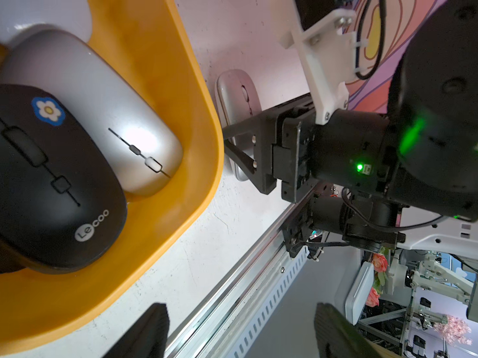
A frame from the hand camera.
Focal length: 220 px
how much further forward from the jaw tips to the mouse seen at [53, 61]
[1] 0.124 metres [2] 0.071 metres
2

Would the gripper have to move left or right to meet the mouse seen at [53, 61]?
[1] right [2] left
2

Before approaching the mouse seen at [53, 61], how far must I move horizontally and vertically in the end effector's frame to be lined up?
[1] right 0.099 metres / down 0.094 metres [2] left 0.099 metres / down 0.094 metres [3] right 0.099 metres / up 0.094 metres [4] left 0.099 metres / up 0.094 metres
4

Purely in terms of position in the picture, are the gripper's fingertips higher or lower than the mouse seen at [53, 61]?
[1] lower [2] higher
1

